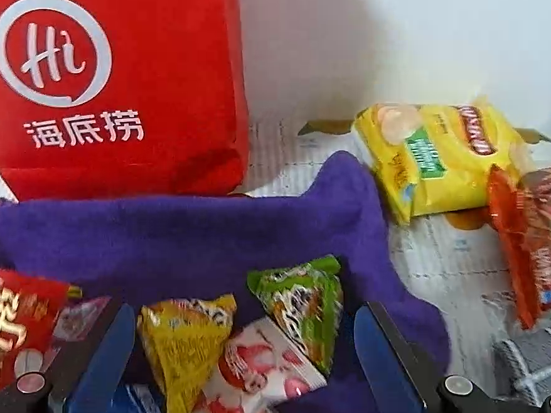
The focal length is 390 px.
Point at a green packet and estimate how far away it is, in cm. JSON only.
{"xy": [301, 299], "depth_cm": 21.3}
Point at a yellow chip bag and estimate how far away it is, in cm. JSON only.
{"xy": [433, 157], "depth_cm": 27.6}
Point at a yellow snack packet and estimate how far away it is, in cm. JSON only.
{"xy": [182, 335], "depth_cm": 19.5}
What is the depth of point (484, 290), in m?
0.255
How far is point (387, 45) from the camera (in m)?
0.330
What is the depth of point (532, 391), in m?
0.173
